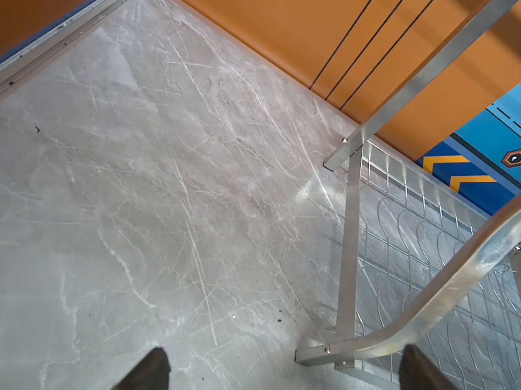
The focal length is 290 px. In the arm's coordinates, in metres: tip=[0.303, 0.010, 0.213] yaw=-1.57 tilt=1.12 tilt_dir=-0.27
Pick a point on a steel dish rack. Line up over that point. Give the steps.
Steel dish rack: pixel (512, 234)
Where the gripper would land: (168, 387)
Offset right in the picture ≈ 0.135 m
Offset up in the picture ≈ 0.066 m
Picture right, in the arm's axes = (cos(yaw), sin(yaw)) = (cos(-1.57), sin(-1.57)) = (0.001, -1.000)
Picture up, in the arm's axes = (-sin(yaw), cos(yaw)) = (1.000, 0.001)
Move = offset right × picture right + offset up × picture up = 0.135 × (0.001, -1.000) + 0.066 × (1.000, 0.001) = (0.066, -0.135) m
Goal = tip + move = (0.303, 0.010) + (0.066, -0.135) = (0.369, -0.125) m
Distance to move = √(0.066² + (-0.135)²) = 0.150 m
Lined up already (within 0.02 m)? 0.150 ≥ 0.02, so no
